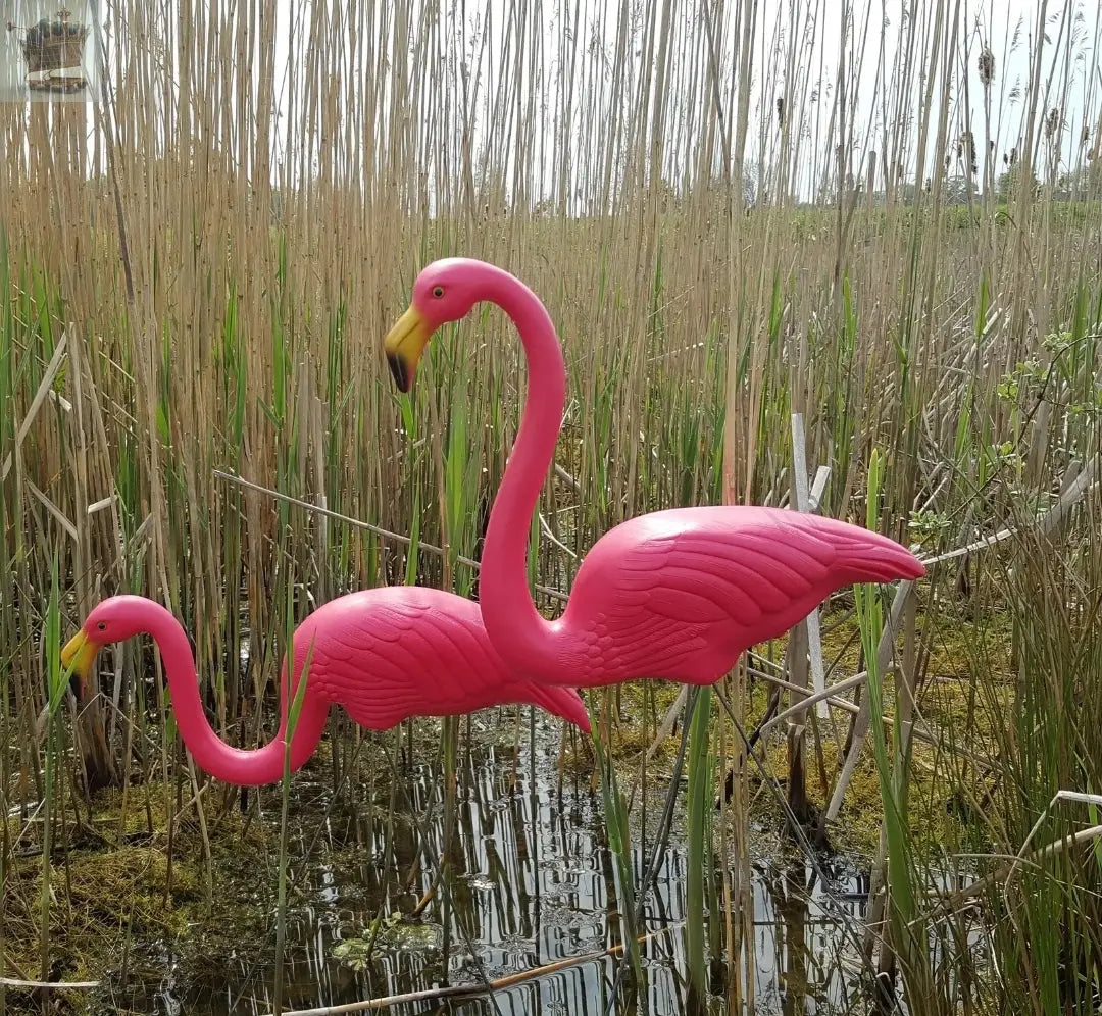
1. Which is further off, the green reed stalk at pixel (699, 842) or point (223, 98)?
Point (223, 98)
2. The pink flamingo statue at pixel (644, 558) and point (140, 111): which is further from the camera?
Point (140, 111)
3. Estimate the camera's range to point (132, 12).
2.02 meters
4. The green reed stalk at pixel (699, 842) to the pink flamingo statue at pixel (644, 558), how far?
0.38 meters
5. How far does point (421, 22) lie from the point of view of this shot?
2.36 meters
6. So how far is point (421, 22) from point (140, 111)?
0.49 meters
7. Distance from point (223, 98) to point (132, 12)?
0.15 meters
